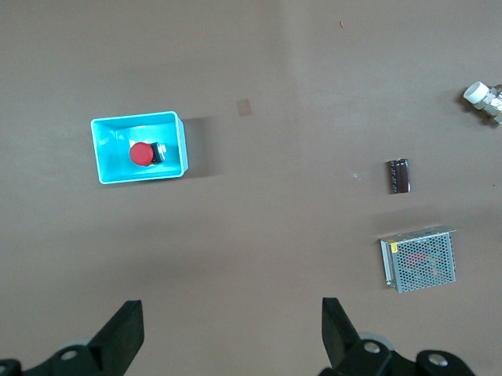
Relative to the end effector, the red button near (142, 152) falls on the left.
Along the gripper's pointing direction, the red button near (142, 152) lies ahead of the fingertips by 34.2 centimetres.
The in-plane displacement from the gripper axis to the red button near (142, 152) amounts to 17.2 centimetres to the left and 9.7 centimetres up.
